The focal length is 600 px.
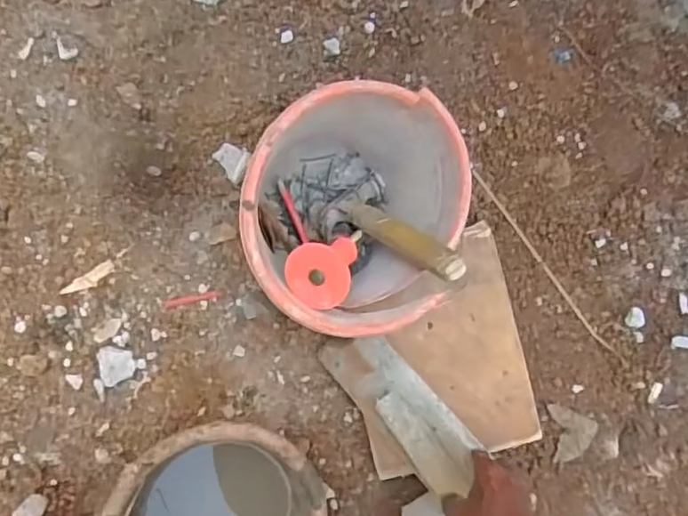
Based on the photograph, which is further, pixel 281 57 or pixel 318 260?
pixel 281 57

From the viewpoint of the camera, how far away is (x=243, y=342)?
84.3 cm

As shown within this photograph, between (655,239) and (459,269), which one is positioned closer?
(459,269)

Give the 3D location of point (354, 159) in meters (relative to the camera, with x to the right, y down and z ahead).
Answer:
(0.015, -0.140, 0.856)

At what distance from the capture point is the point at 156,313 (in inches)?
32.61

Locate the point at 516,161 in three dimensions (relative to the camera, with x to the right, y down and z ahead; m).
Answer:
(0.261, -0.145, 0.906)

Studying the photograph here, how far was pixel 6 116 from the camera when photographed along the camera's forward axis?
810mm

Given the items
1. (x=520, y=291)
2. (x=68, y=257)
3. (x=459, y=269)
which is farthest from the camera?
(x=520, y=291)

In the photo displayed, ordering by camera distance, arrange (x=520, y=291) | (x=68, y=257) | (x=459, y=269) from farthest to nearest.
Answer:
(x=520, y=291) > (x=68, y=257) > (x=459, y=269)

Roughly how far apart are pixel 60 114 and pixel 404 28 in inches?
19.91

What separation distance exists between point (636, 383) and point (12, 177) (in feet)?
3.122

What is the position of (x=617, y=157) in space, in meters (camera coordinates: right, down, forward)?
(0.416, -0.152, 0.915)

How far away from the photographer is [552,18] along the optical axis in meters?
0.919

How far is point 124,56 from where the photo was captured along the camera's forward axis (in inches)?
32.88

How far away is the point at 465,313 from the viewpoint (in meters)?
0.848

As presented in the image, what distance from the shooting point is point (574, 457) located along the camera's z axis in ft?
2.948

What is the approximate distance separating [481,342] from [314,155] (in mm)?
353

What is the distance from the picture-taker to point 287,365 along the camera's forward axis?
0.858m

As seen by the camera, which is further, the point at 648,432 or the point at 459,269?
the point at 648,432

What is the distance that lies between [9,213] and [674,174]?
96.4cm

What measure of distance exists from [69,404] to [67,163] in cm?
32.8

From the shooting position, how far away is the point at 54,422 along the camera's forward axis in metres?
0.814

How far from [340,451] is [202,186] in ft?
1.392
